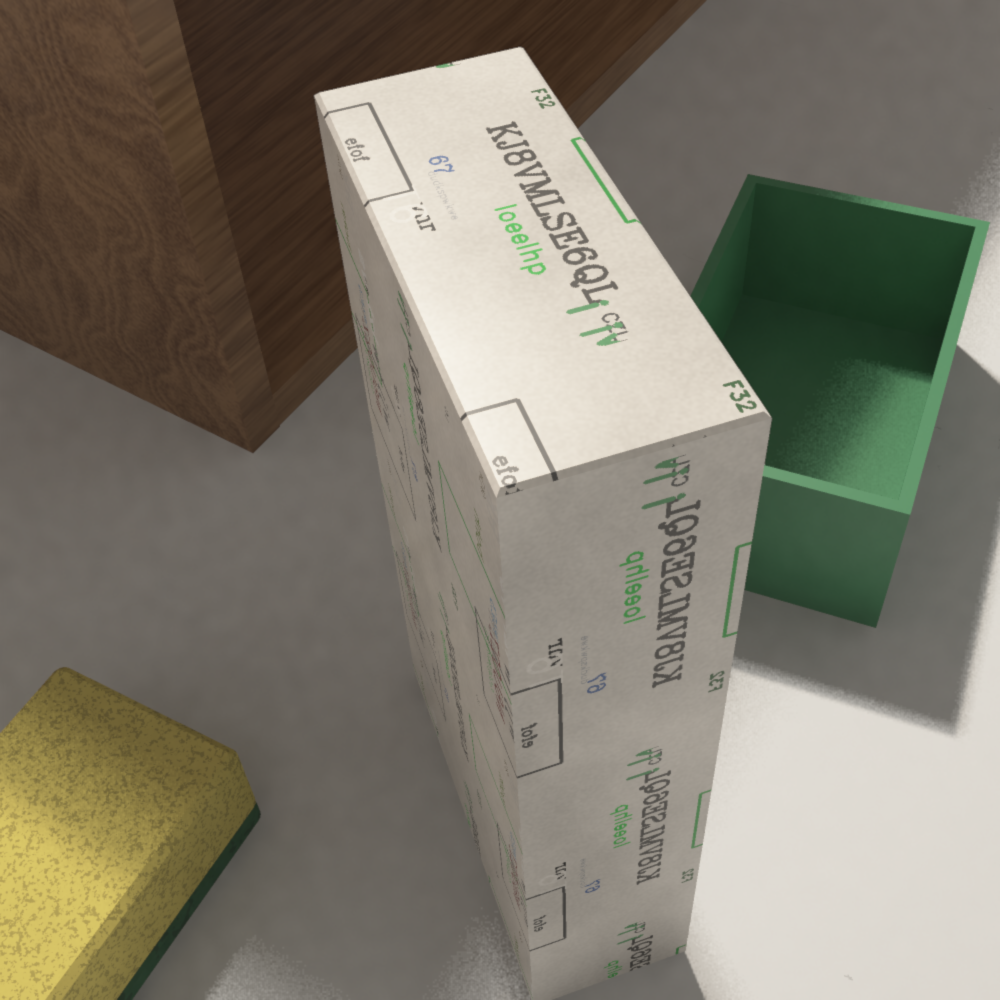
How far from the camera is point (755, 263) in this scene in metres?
0.433

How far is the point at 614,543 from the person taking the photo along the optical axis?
176 millimetres

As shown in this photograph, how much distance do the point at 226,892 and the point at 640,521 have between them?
19.0 cm

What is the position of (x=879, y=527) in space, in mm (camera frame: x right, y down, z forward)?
(95, 7, 329)

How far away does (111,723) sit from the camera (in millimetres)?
313

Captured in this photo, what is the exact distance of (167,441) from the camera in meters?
0.417

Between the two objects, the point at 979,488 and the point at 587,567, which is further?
the point at 979,488

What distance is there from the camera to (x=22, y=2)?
1.046ft

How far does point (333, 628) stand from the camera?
1.204 ft

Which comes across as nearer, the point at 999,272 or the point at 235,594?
the point at 235,594

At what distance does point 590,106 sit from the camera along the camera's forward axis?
519mm

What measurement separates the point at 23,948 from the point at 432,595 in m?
0.117

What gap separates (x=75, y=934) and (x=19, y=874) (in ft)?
0.068

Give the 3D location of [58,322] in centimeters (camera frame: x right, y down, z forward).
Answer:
(-14.3, -5.8, 42.6)

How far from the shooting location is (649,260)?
0.616ft

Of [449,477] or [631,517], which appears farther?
[449,477]

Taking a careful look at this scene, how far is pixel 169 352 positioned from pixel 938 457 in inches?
9.26
